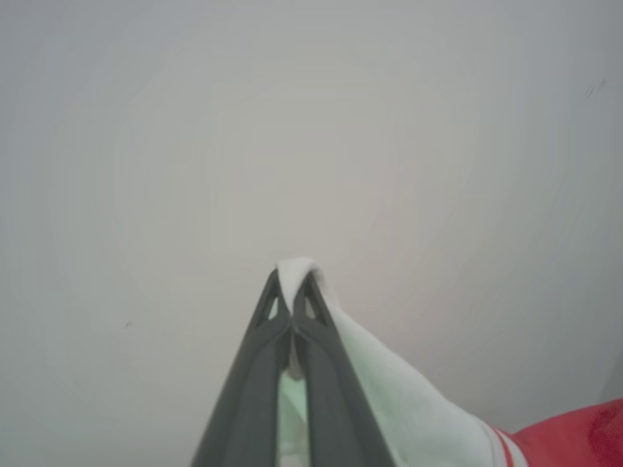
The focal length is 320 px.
Distance, the surface at <521, 344> to the surface at <71, 312>? Roughly is fine.
=> 0.53 m
Along the viewing direction, how far away is the surface at <143, 283>? Roughly is fine.
=> 0.30 m
What distance separates the surface at <220, 371> from the camera? Roughly is fine.
=> 0.34 m
i need the depth for the surface at <411, 327>
Roughly is fine.
=> 0.38 m
Work out how far the surface at <521, 344> is from the camera's viewpoint. Roughly is fine.
=> 0.42 m
Now determine: the surface at <574, 339> or the surface at <148, 420>, which is farther from the camera?
=> the surface at <574, 339>
distance camera the surface at <71, 312>
Roughly is fine.
=> 0.30 m
